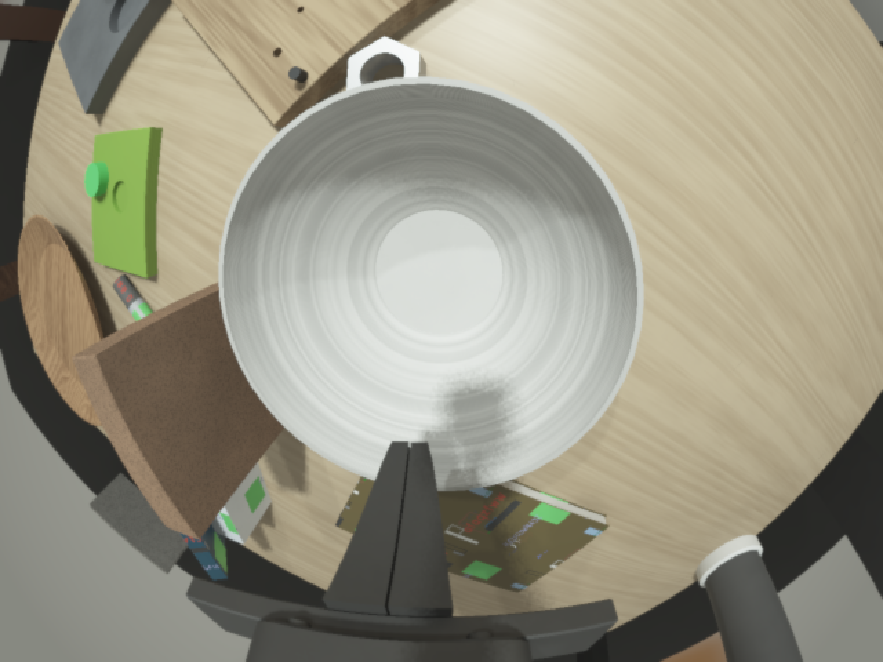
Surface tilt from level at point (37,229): 32°
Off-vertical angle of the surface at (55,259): 90°
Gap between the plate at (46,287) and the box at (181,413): 19 cm
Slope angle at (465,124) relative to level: 62°
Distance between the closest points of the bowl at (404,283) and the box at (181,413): 3 cm
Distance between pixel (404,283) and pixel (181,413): 14 cm
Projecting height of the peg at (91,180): 1 cm
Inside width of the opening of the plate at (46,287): 27 cm
